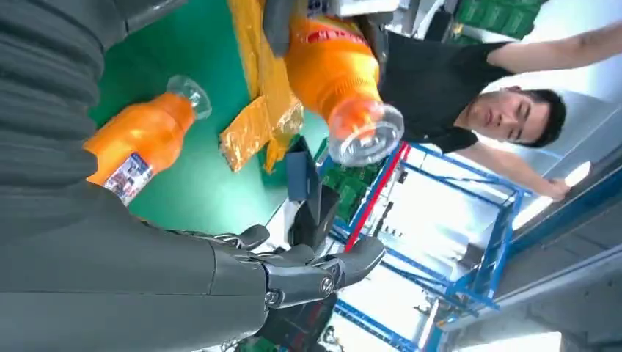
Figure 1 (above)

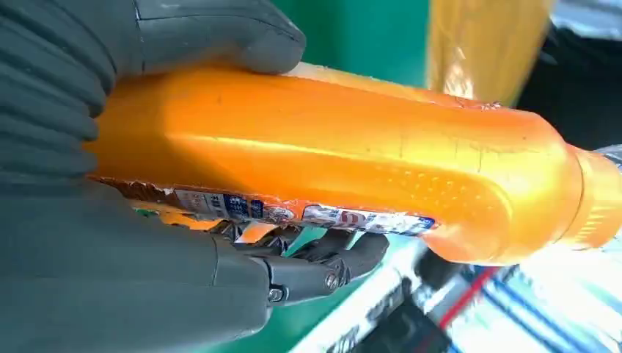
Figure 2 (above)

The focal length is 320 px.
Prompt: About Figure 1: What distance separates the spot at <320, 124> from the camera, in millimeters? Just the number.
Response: 971

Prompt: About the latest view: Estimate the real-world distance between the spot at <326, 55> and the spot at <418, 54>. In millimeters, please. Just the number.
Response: 153

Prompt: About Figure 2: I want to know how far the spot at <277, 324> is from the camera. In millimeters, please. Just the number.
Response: 629

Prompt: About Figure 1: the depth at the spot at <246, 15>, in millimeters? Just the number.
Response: 475

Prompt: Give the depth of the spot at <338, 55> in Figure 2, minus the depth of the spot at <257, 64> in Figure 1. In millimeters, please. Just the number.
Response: -246

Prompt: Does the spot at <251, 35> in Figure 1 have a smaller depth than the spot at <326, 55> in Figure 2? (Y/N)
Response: N

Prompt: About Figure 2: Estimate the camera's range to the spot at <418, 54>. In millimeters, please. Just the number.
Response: 394

